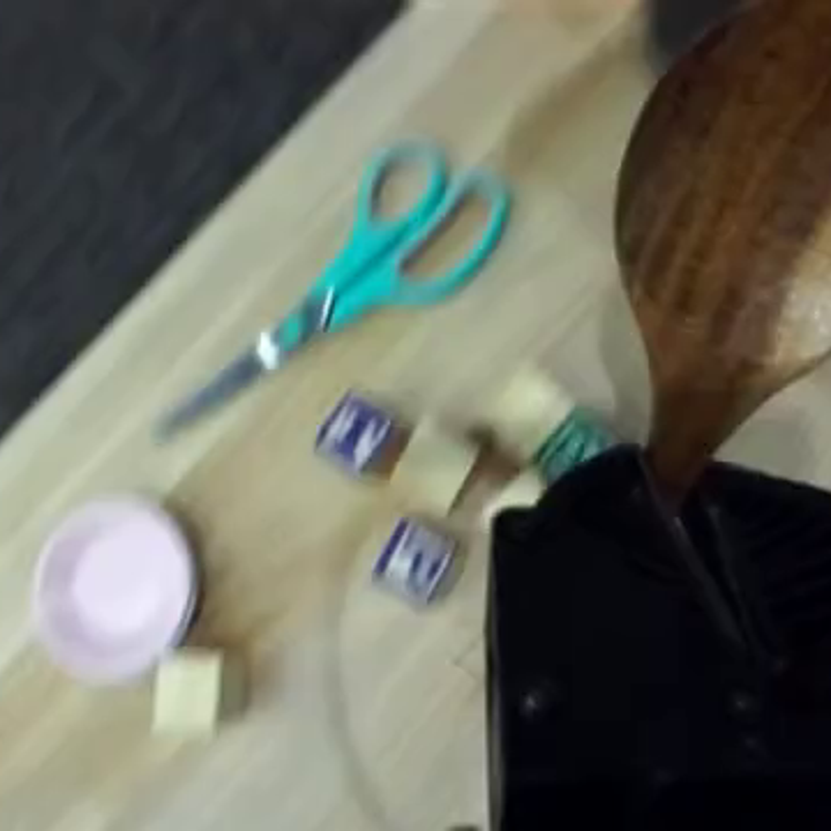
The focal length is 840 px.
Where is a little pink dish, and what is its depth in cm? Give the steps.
Position in the image: (116, 569)
Edges: (114, 497), (114, 682)
Size in the image = 682 − 497 = 185 px
Real size ≈ 8.6 cm
Distance from the camera = focal length × real size ÷ size in the image = 840 × 8.6 ÷ 185 = 39.0 cm
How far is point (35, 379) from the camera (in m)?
1.457
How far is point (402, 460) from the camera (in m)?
0.371
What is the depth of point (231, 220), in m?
0.441
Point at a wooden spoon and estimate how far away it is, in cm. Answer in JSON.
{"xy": [802, 165], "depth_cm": 17.0}
